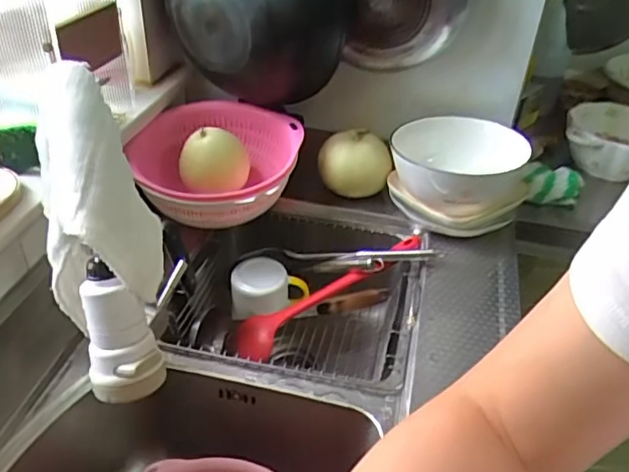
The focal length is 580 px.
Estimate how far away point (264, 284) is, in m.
0.839
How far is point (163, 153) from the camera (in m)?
0.810
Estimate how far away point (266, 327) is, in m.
0.828
